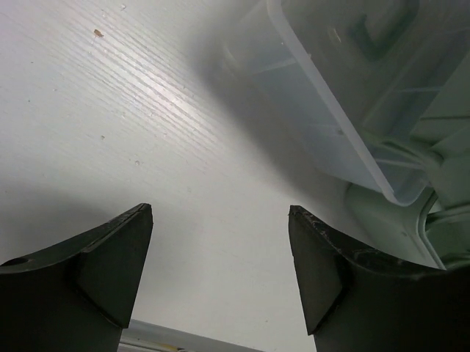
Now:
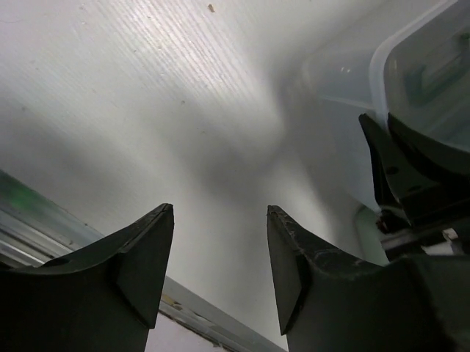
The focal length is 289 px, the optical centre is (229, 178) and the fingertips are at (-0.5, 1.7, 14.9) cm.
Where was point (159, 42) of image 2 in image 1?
[53, 84]
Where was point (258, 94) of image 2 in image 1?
[183, 102]
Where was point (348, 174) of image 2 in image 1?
[320, 153]
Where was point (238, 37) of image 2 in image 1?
[139, 52]
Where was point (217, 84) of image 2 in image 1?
[133, 108]
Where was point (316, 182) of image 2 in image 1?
[289, 172]
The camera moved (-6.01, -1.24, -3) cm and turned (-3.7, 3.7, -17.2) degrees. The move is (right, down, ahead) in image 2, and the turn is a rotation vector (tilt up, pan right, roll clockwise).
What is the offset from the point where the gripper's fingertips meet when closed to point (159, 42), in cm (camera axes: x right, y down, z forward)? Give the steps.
Same point in image 1: (53, 84)
Lens distortion: small
With the camera's turn undone = (53, 84) rotated by (3.7, -3.7, 17.2) degrees = (63, 4)
Disparity in x = 63 - 159 = -96 px
Pixels from centre = 63 - 229 = -166 px
Depth = (focal length * move right - pixels from centre * move ahead) / disparity = (289 * (-6.01) - (-166) * (-3)) / (-96) = (-1736.89 - 498) / (-96) = -2234.89 / (-96) = 23.3 cm
Right of the camera = (x - centre x) * depth / focal length = (159 - 229) * 23.3 / 289 = -5.6 cm
Down from the camera = (y - centre y) * depth / focal length = (42 - 178) * 23.3 / 289 = -11.0 cm
Offset = (right, down, depth) - fingertips = (-5.6, -11.0, 23.3) - (-0.5, 1.7, 14.9) = (-5.1, -12.7, 8.4) cm
Between the fingers? no
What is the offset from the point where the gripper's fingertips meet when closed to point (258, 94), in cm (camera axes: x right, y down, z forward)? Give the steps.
Same point in image 1: (183, 102)
Lens distortion: small
With the camera's turn undone = (183, 102) rotated by (3.7, -3.7, 17.2) degrees = (191, 68)
Disparity in x = 191 - 258 = -67 px
Pixels from centre = 191 - 229 = -38 px
Depth = (focal length * move right - pixels from centre * move ahead) / disparity = (289 * (-6.01) - (-38) * (-3)) / (-67) = (-1736.89 - 114) / (-67) = -1850.89 / (-67) = 27.6 cm
Right of the camera = (x - centre x) * depth / focal length = (258 - 229) * 27.6 / 289 = 2.8 cm
Down from the camera = (y - centre y) * depth / focal length = (94 - 178) * 27.6 / 289 = -8.0 cm
Offset = (right, down, depth) - fingertips = (2.8, -8.0, 27.6) - (-0.5, 1.7, 14.9) = (3.3, -9.7, 12.7) cm
Between the fingers? no
